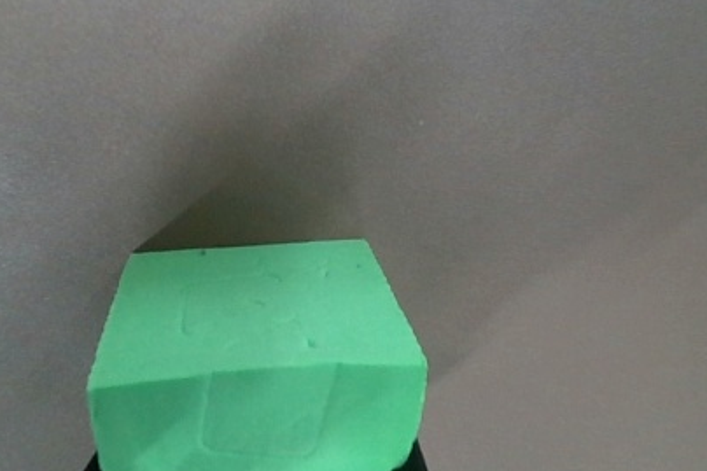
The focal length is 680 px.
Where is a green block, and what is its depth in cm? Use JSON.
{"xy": [256, 386], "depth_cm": 12.3}
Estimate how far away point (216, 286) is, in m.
0.151
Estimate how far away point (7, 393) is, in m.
0.180
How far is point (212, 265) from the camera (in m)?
0.160
